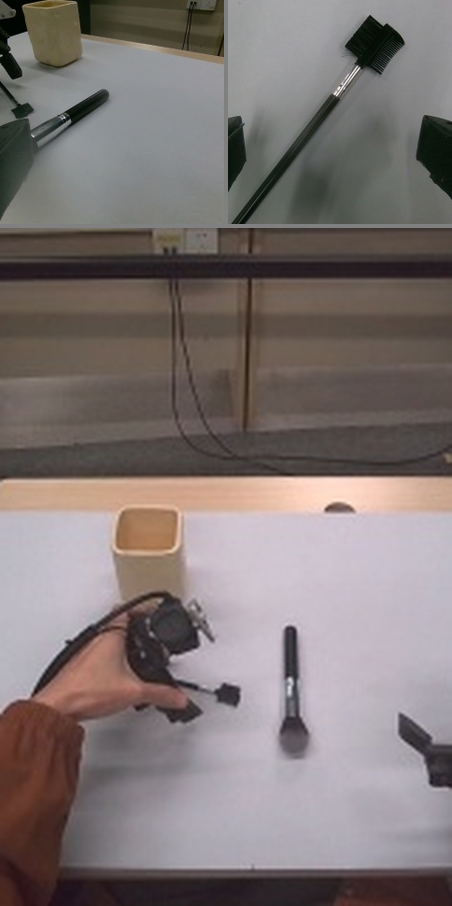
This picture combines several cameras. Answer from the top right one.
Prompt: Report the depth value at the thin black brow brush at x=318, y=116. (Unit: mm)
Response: 109 millimeters

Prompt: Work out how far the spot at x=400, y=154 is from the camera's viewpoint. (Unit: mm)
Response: 118 millimeters

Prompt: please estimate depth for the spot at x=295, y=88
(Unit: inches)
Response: 4 inches

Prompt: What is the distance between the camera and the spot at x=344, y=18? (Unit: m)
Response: 0.12 meters

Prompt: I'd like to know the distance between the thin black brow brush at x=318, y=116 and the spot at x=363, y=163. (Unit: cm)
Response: 4 centimeters

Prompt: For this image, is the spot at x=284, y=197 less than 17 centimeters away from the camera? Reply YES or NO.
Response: YES

